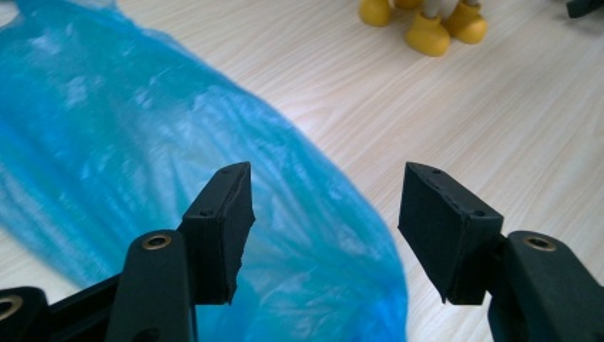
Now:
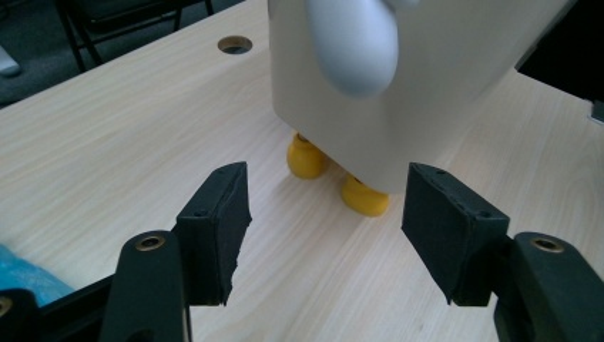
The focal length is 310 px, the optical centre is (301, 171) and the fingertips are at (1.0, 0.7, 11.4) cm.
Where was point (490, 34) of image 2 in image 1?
out of view
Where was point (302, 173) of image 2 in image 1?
[371, 20]
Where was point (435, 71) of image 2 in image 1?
out of view
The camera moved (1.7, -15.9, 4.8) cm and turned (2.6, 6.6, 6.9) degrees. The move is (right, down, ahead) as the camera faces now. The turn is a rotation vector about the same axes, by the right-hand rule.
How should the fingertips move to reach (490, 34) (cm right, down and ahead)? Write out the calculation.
Same point in image 1: out of view, so can't triangulate
Depth by eye ≈ 13.8 cm
Right of the camera = (x - centre x) * depth / focal length = (490 - 301) * 13.8 / 310 = 8.4 cm
Down from the camera = (y - centre y) * depth / focal length = (34 - 171) * 13.8 / 310 = -6.1 cm
From the fingertips = (right, down, depth) - fingertips = (8.4, -6.1, 13.8) - (1.0, 0.7, 11.4) = (7.4, -6.8, 2.4) cm
Between the fingers? no
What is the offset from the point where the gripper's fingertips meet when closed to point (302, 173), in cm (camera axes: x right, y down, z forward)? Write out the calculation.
Same point in image 1: (371, 20)
Lens distortion: small
Without the rotation = (371, 20) rotated by (-2.6, -6.6, -6.9) degrees = (316, 34)
Parallax in y = 34 - 173 = -139 px
Pixels from centre = 34 - 171 = -137 px
Depth = (focal length * move down - pixels from centre * move ahead) / parallax = (310 * (-15.9) - (-137) * 4.8) / (-139) = (-4929 - (-657.6)) / (-139) = -4271.4 / (-139) = 30.7 cm
Right of the camera = (x - centre x) * depth / focal length = (302 - 301) * 30.7 / 310 = 0.1 cm
Down from the camera = (y - centre y) * depth / focal length = (173 - 171) * 30.7 / 310 = 0.2 cm
From the fingertips = (right, down, depth) - fingertips = (0.1, 0.2, 30.7) - (1.0, 0.7, 11.4) = (-0.9, -0.5, 19.3) cm
Between the fingers? no
